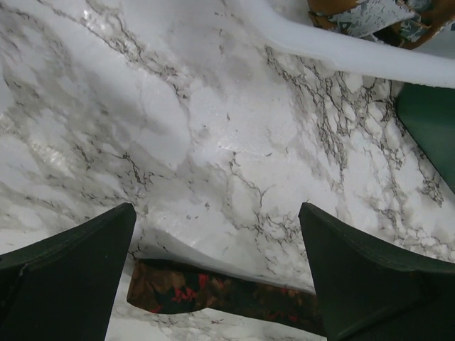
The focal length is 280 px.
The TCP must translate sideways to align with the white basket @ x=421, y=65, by twelve centimetres right.
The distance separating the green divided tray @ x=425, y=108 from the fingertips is twenty-six centimetres.
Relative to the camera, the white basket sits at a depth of sixteen centimetres.
